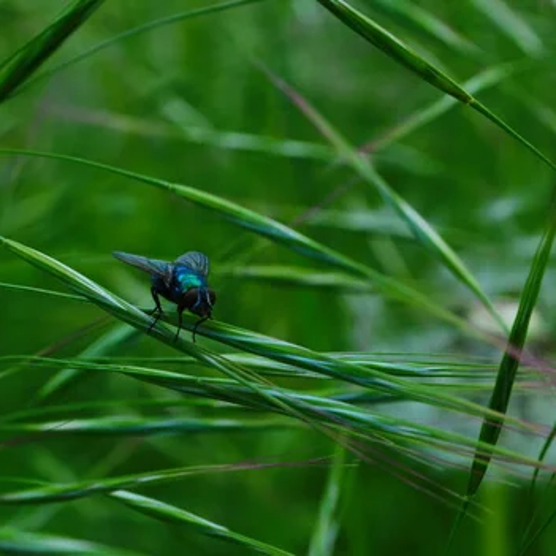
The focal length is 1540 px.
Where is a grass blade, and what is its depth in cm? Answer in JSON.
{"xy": [392, 198], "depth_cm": 15.1}
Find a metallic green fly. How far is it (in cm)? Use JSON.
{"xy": [178, 284], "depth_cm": 12.9}
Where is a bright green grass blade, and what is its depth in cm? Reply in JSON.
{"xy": [208, 330], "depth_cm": 12.5}
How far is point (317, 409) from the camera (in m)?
0.119
